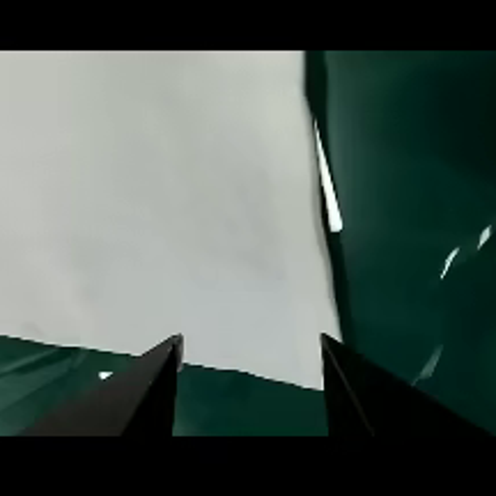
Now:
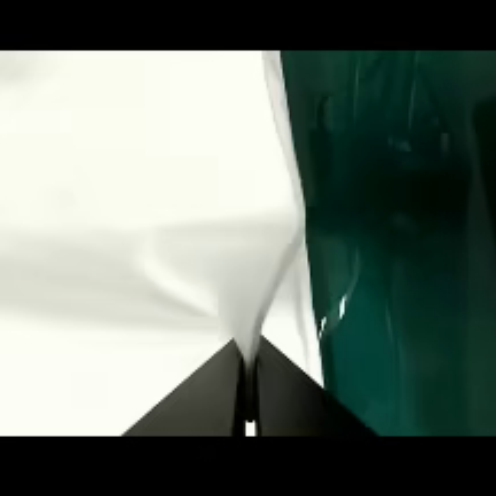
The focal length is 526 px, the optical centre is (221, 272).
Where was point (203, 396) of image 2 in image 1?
on the gripper
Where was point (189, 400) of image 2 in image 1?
on the gripper
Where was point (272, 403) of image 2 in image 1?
on the gripper
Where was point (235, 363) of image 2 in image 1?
on the gripper
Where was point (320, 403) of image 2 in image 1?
on the gripper
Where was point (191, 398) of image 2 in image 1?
on the gripper
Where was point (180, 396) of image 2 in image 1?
on the gripper
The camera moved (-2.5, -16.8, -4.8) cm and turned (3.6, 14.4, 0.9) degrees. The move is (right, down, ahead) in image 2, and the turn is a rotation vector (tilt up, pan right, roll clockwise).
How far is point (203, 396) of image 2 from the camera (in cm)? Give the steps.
Same point in image 1: it moves with the camera, so can't triangulate
Depth ≈ 12.1 cm
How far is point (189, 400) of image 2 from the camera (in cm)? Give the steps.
Same point in image 1: it moves with the camera, so can't triangulate
Depth ≈ 11.8 cm
